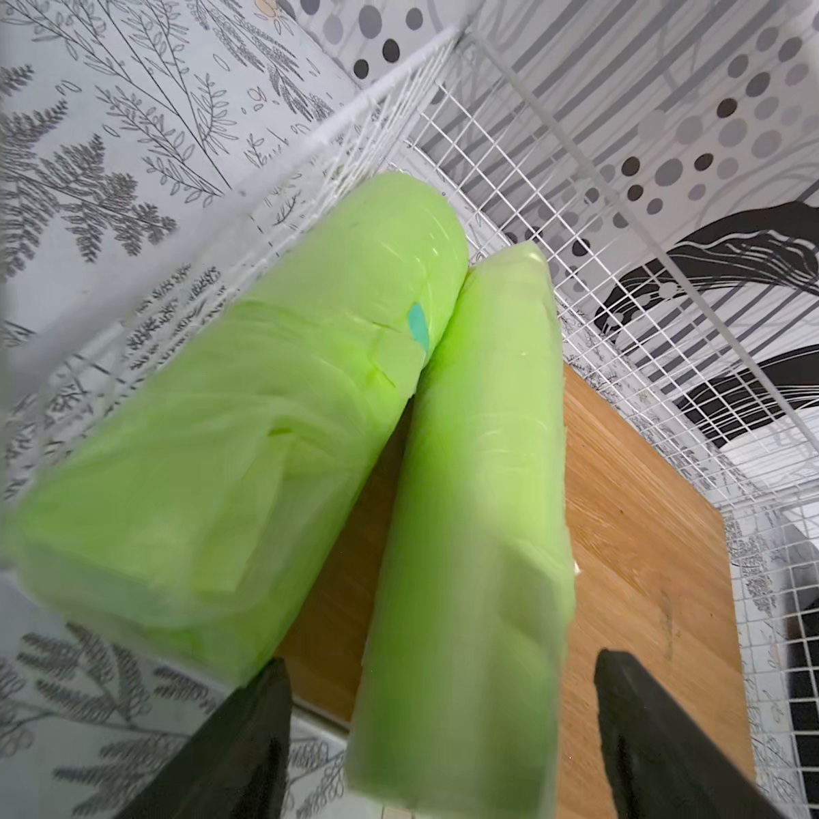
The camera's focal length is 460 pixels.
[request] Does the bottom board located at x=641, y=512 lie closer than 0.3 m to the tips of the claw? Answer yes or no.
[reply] yes
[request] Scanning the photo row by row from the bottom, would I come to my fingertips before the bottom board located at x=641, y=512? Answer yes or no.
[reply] yes
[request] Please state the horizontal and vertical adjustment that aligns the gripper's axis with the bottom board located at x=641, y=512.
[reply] right by 0.108 m; down by 0.069 m
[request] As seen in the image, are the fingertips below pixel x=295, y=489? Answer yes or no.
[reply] yes
